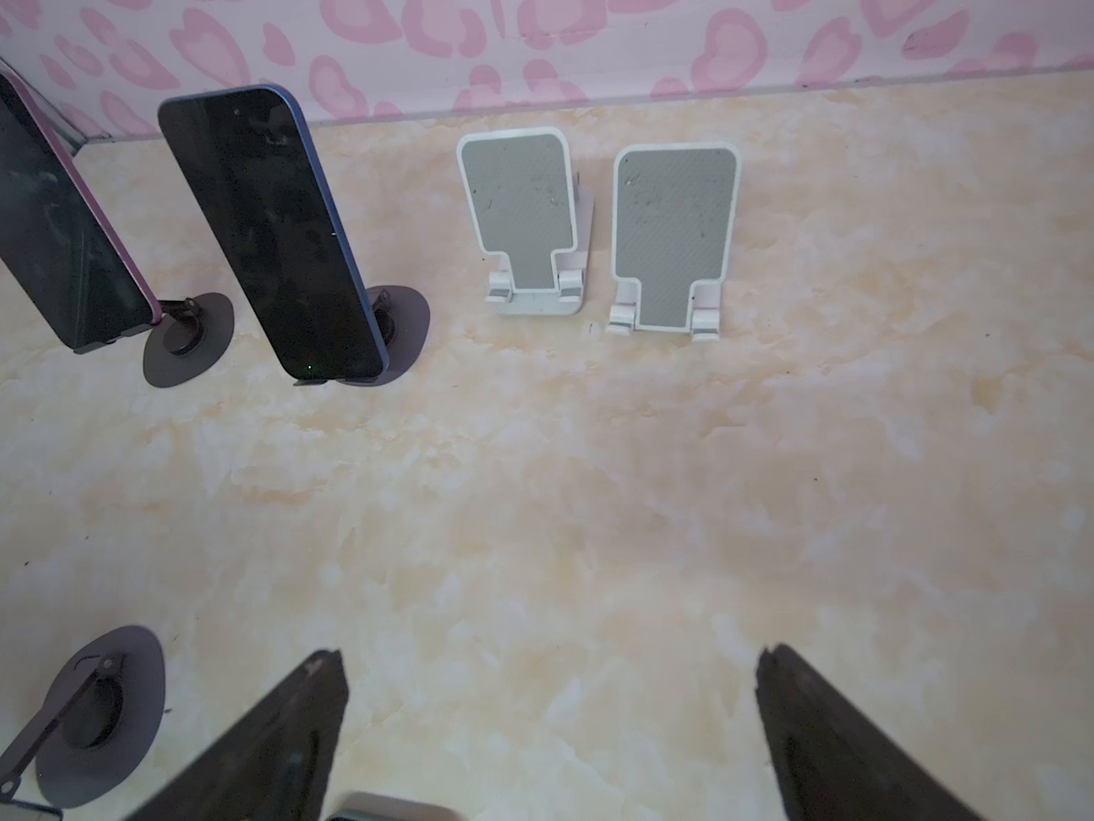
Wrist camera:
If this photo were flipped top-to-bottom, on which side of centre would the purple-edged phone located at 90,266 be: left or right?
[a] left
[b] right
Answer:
a
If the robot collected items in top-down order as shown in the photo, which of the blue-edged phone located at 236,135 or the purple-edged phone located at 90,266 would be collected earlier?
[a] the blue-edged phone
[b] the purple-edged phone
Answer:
a
